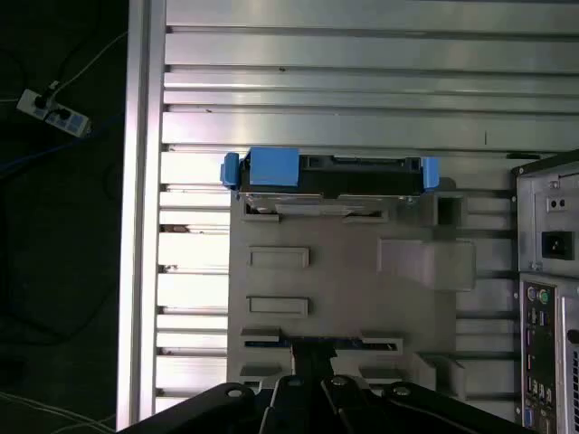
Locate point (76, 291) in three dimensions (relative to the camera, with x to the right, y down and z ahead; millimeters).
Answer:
(-693, 232, 1170)

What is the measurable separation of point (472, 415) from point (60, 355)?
1389 millimetres

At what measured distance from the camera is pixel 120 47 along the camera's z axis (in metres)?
1.199

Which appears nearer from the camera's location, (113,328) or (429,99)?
(429,99)

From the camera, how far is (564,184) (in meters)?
0.307

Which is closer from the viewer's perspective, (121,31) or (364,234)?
(364,234)

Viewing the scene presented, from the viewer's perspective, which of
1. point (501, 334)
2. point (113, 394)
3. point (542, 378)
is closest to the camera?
point (542, 378)

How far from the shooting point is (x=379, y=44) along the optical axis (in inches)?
14.05

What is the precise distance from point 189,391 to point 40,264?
1090 millimetres

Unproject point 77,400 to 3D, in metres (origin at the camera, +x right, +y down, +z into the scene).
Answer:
(-0.689, 0.591, 1.165)

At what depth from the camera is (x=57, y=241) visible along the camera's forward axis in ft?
3.843

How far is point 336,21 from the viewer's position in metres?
0.358

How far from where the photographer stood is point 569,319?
0.938 feet

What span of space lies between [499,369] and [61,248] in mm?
1259

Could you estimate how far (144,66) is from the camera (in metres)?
0.357

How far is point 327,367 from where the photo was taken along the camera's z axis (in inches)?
5.04

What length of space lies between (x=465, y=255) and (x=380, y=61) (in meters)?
0.235

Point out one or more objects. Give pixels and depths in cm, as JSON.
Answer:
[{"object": "disk", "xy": [330, 176], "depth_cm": 19.7}]
